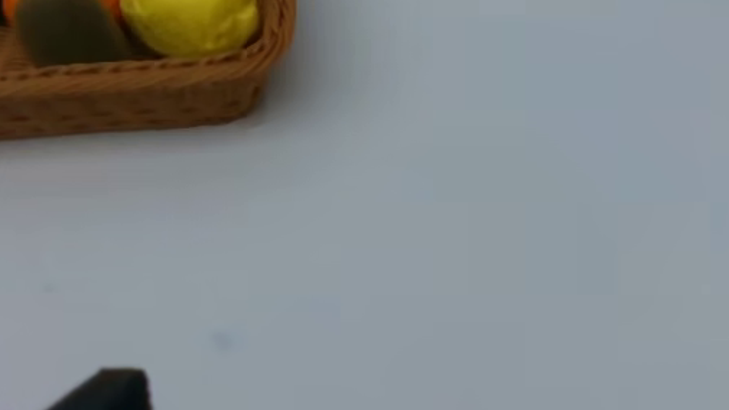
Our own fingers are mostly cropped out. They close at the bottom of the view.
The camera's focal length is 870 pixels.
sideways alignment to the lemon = left 14 cm
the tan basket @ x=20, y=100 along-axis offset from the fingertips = 37 cm
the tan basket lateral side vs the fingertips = left
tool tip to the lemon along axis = 41 cm
